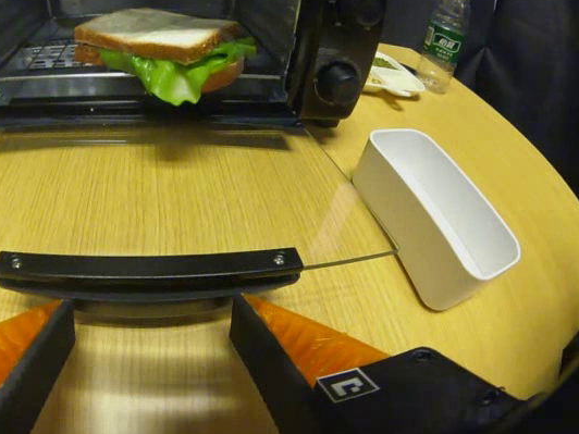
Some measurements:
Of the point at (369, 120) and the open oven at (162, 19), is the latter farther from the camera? No
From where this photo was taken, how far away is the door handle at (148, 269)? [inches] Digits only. 5.3
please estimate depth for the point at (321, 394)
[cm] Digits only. 8.3
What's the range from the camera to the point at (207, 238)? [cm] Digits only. 20.5
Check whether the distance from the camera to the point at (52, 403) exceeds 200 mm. No
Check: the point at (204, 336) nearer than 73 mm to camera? No
